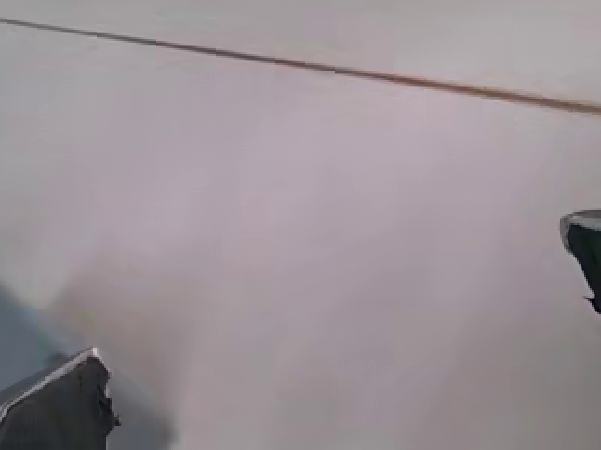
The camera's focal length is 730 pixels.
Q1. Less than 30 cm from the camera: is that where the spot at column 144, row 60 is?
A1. nope

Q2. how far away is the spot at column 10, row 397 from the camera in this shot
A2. 8.3 cm

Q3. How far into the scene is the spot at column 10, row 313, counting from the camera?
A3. 21.8 cm

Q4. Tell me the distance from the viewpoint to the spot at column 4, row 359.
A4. 20.8 cm

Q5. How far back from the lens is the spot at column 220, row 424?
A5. 22.5 cm

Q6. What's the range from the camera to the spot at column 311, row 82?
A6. 32.6 cm

